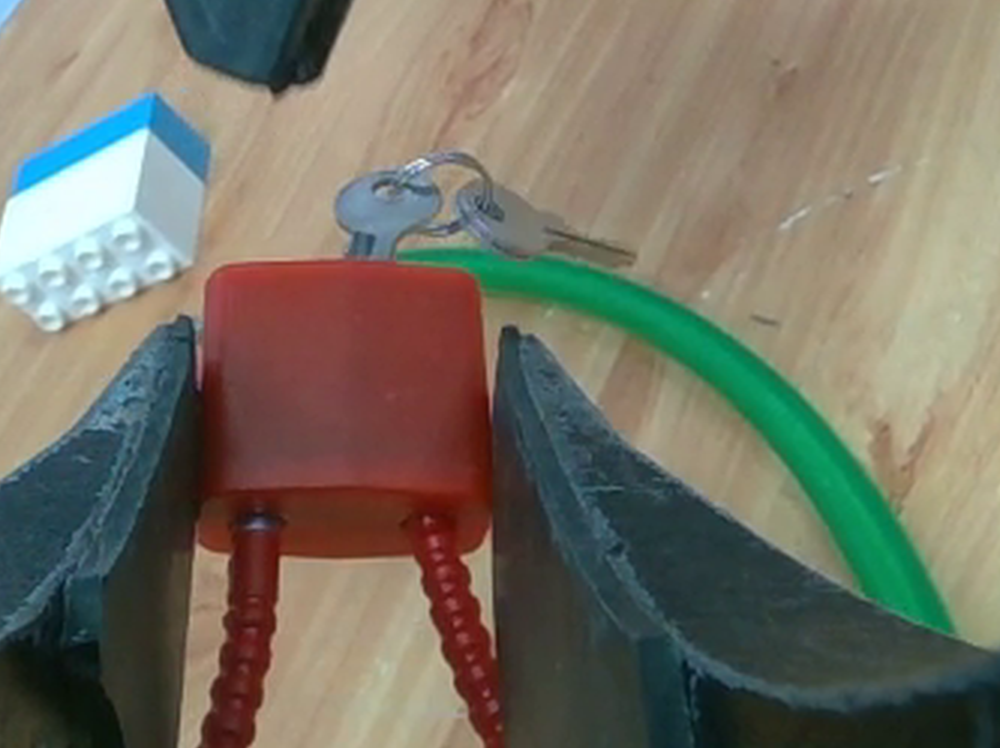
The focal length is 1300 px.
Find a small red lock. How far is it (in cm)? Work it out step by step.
Pixel: (343, 377)
Edge pixels: (346, 259), (346, 557)
Size in the image = 557 − 259 = 298 px
True size ≈ 3.4 cm
Depth = focal length × true size / size in the image = 1300 × 3.4 / 298 = 14.8 cm
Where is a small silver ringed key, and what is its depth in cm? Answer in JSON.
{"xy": [512, 226], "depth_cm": 34.3}
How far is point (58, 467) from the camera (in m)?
0.100
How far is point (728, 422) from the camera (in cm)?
27.5
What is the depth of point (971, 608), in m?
0.224
